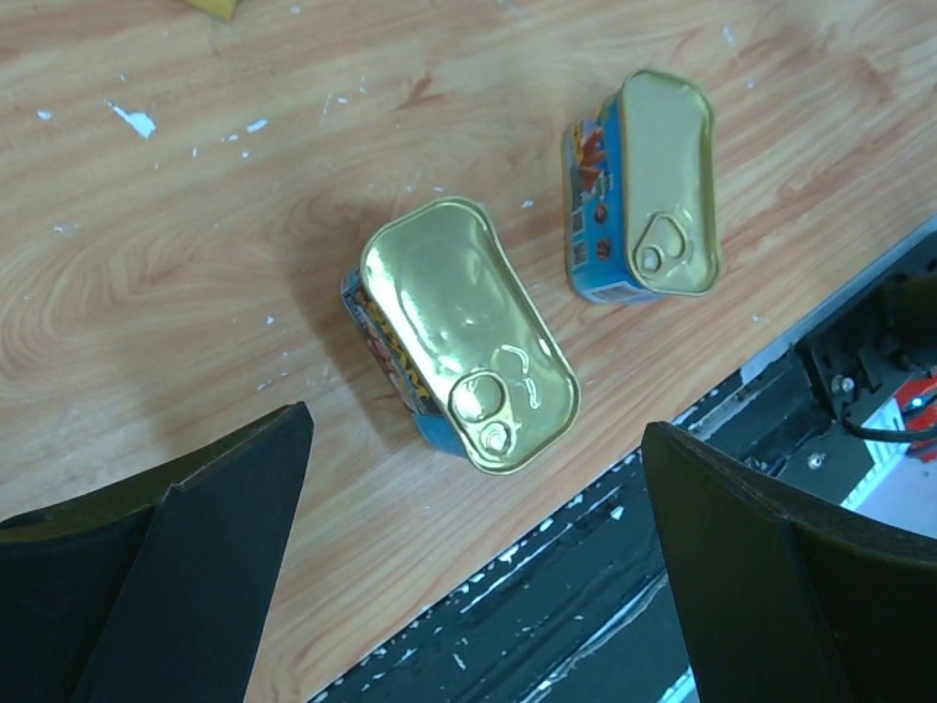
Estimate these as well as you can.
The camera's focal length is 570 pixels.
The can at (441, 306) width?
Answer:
0.064 m
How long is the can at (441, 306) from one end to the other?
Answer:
0.100 m
